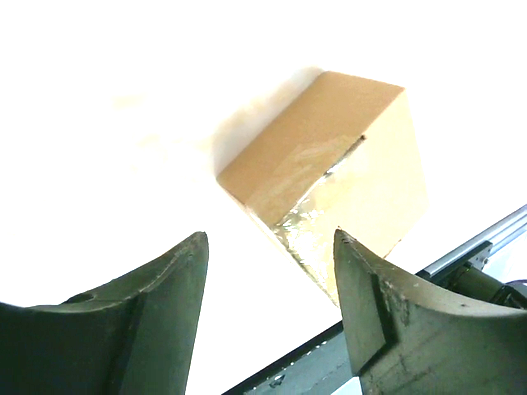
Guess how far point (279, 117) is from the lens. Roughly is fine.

8 inches

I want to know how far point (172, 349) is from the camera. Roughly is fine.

4 inches

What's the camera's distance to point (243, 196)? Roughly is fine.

7 inches

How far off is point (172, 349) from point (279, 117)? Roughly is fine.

6 inches

